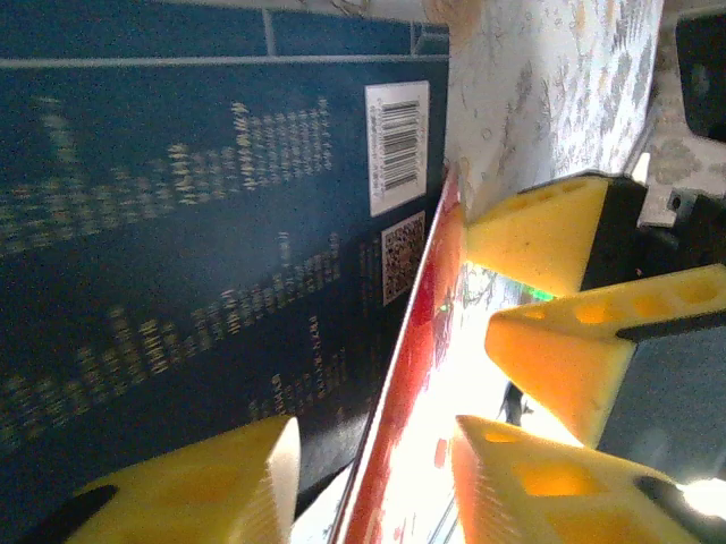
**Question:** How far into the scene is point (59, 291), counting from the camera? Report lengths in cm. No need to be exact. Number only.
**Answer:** 7

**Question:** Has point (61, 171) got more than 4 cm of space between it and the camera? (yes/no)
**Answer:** Yes

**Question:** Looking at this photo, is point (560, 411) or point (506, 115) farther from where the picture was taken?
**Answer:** point (506, 115)

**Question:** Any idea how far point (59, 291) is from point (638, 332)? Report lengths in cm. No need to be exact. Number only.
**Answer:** 12

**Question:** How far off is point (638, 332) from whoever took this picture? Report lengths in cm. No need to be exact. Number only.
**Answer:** 10

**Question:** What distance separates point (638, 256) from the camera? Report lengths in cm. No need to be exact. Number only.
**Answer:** 19

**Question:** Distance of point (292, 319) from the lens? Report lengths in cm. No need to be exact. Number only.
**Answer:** 11

